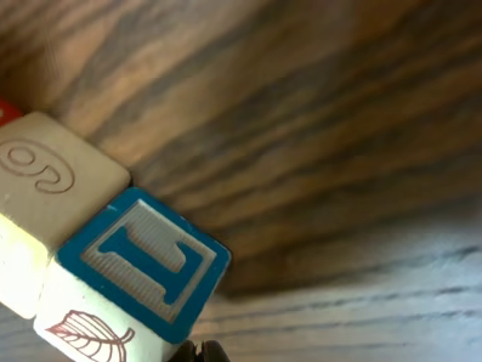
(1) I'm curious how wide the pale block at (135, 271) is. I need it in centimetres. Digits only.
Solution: 3
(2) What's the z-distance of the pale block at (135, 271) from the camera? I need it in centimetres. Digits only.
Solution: 8
